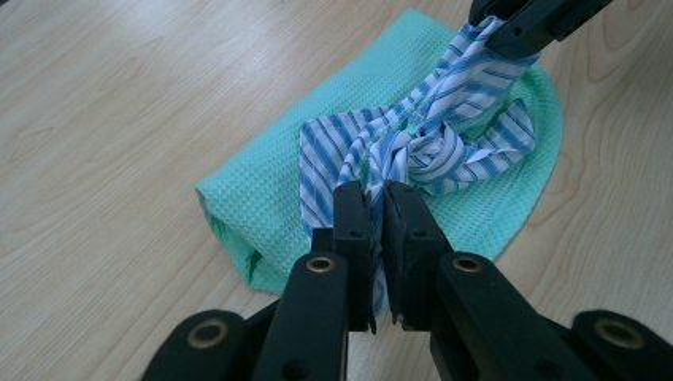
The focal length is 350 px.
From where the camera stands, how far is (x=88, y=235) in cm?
18.4

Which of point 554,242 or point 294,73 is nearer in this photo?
point 554,242

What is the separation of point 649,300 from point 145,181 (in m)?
0.247

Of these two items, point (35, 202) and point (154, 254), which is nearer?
point (154, 254)

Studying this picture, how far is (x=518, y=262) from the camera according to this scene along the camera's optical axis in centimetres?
14.9

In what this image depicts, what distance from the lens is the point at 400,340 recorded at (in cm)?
14.1

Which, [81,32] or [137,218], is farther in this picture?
[81,32]

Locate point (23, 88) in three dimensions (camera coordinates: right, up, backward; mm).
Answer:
(-232, 76, -252)

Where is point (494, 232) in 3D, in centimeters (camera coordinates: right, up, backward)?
(7.1, -1.9, -15.6)

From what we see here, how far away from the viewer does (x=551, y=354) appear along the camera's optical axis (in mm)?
48

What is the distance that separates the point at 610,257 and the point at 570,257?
0.016 m

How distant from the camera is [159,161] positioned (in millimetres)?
202

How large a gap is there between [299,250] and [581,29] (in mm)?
213

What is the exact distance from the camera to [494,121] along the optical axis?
0.560 ft

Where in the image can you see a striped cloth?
(413,142)

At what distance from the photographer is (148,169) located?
0.201 m

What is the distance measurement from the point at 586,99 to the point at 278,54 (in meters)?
0.185

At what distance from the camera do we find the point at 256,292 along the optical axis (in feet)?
0.518

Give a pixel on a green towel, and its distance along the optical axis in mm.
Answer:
(262, 199), 154 mm
